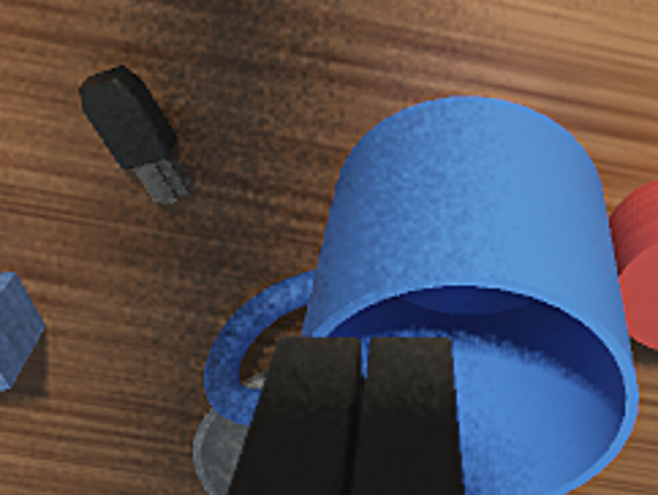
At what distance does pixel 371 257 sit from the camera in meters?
0.224

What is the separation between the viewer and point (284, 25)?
0.261 metres

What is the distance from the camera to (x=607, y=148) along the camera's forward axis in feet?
0.890

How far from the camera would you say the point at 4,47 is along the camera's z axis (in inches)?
11.00

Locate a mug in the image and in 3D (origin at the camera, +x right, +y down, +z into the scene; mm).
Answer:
[474, 227], at (35, -5, 219)

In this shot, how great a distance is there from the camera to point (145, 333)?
34.7 centimetres

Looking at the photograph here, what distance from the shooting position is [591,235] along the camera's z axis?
23.6 centimetres

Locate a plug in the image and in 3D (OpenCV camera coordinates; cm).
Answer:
(134, 131), at (-5.5, -3.4, 27.7)

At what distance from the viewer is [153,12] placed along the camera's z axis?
0.265m
